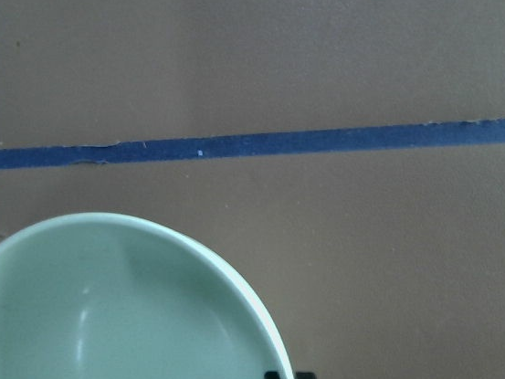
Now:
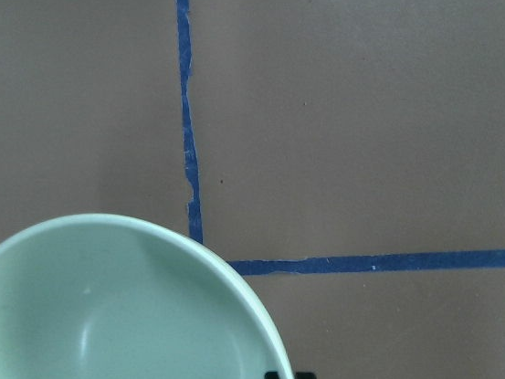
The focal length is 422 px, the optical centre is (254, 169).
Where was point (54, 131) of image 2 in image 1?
out of view
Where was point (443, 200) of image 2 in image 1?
[288, 68]
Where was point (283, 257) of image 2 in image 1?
[89, 141]
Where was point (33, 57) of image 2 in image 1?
out of view
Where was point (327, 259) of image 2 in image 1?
[144, 144]
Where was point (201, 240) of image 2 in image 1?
out of view
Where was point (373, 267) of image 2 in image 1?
[199, 152]
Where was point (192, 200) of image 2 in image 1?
out of view
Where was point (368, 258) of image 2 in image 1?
[194, 142]
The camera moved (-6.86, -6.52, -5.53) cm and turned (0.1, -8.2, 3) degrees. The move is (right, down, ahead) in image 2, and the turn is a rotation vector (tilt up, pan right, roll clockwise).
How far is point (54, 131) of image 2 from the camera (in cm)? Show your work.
Match in image 1: out of view, so can't triangulate
Estimated depth ≈ 32.4 cm
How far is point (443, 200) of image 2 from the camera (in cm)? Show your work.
Match in image 1: (288, 68)
Lens distortion: small
Without the rotation = (288, 68) rotated by (-0.1, 8.2, -3) degrees = (344, 63)
Shift in y = 63 - 200 = -137 px
Pixels from centre = 63 - 169 = -106 px
Depth = (focal length · move down - pixels from centre · move ahead) / shift = (422 · (-6.52) - (-106) · (-5.53)) / (-137) = (-2751.44 - 586.18) / (-137) = -3337.62 / (-137) = 24.4 cm
